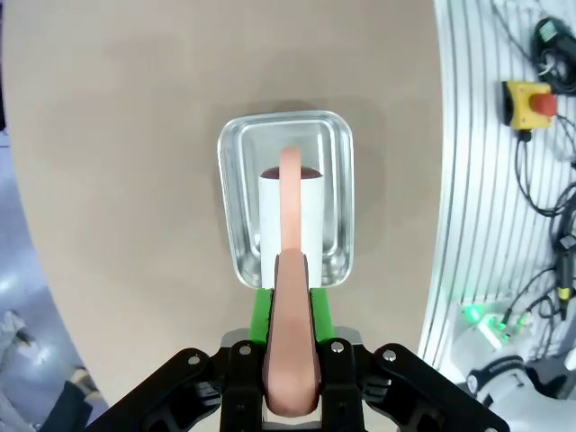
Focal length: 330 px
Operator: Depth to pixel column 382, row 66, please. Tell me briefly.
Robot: Roughly 12.5 in.
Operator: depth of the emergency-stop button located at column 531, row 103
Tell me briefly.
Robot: That's 15.3 in.
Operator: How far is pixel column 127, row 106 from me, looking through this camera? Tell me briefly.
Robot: Looks like 13.4 in.
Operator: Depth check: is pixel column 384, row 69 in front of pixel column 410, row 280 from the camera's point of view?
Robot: yes
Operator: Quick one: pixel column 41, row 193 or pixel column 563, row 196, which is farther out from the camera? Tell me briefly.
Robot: Pixel column 563, row 196 is farther.
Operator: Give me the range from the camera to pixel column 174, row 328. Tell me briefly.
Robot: Roughly 17.7 in from the viewpoint.
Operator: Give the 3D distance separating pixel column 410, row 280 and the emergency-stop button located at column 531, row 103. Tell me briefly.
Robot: Somewhere around 13.6 in.
